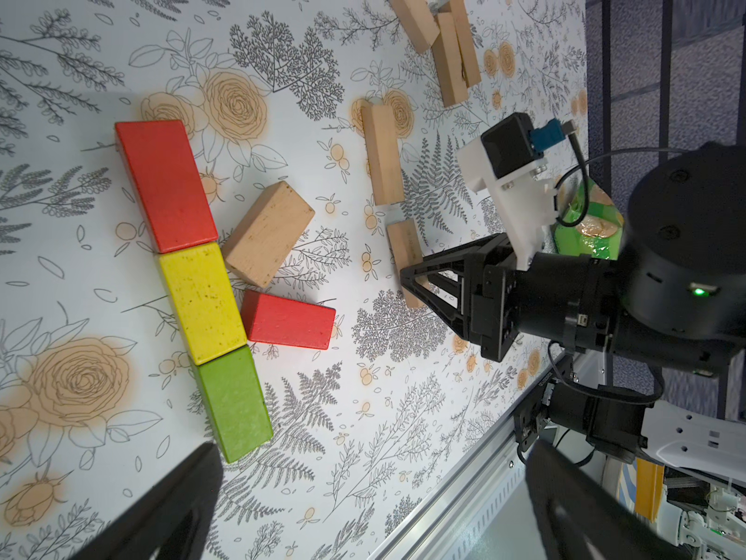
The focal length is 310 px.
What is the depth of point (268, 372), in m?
0.228
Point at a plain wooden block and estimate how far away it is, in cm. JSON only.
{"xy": [268, 233], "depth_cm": 19.2}
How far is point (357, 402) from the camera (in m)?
0.280
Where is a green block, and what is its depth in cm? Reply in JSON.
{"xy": [234, 402], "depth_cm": 18.6}
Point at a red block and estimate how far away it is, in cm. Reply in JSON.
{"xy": [164, 184], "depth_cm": 15.8}
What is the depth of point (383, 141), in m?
0.263
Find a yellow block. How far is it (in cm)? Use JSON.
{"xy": [202, 303], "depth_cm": 17.2}
